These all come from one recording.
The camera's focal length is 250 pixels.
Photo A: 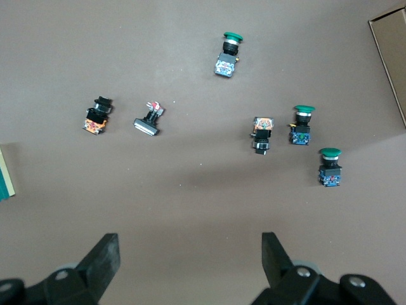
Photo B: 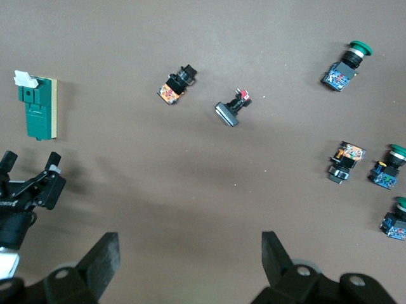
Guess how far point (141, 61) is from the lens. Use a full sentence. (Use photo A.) Along the camera's viewing axis, point (141, 61) is 500 mm out.
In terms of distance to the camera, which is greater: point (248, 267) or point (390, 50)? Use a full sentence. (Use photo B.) Between point (390, 50) and point (248, 267), the one that lies farther from the camera is point (248, 267).
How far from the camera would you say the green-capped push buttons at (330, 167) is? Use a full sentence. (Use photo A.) Measured from the camera, the green-capped push buttons at (330, 167) is 515 mm away.
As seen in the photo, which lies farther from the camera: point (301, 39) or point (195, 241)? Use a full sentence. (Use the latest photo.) Of point (301, 39) and point (195, 241), the more distant from the viewpoint is point (195, 241).
